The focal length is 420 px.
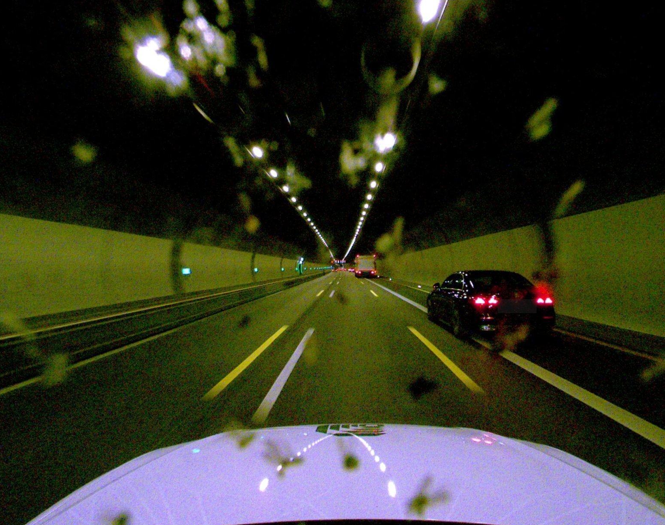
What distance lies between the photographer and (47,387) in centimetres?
563

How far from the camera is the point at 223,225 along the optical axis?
99.3ft

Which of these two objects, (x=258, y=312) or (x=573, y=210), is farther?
(x=258, y=312)

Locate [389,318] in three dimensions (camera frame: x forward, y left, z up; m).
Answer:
(12.25, -1.69, -1.64)

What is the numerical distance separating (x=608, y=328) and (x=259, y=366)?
26.4 ft

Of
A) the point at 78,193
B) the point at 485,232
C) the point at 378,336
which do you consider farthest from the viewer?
the point at 485,232

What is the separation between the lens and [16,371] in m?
5.90

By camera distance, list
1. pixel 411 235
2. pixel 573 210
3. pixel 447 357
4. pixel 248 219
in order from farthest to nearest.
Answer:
pixel 411 235 → pixel 248 219 → pixel 573 210 → pixel 447 357

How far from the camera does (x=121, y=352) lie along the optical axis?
26.5 ft

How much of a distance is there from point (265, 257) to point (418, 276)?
2017cm

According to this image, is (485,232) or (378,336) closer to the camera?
(378,336)

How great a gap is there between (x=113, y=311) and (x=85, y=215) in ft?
11.9

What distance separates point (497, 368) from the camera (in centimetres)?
623

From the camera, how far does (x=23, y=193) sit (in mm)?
12515

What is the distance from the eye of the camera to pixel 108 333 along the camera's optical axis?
26.8 feet

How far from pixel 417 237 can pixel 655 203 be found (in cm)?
2675

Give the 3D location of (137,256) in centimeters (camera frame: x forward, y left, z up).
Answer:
(2017, 927, 26)

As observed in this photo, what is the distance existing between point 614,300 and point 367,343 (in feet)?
22.2

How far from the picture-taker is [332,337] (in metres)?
9.07

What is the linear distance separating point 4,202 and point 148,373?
9.25m

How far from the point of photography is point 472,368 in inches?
244

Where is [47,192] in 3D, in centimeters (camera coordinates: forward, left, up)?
(1327, 886, 215)
